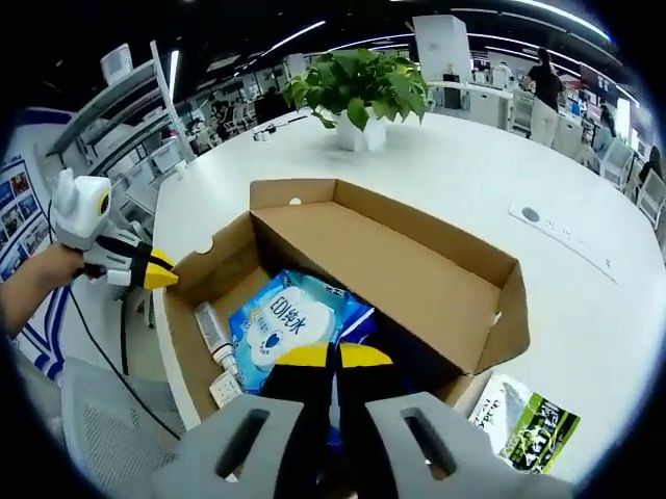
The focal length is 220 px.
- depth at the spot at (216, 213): 489 mm
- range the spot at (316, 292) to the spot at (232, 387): 108 mm
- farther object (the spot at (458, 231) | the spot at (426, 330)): the spot at (458, 231)
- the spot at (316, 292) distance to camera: 159 mm
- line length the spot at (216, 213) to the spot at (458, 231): 513 mm
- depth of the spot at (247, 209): 460 mm
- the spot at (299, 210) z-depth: 296 mm
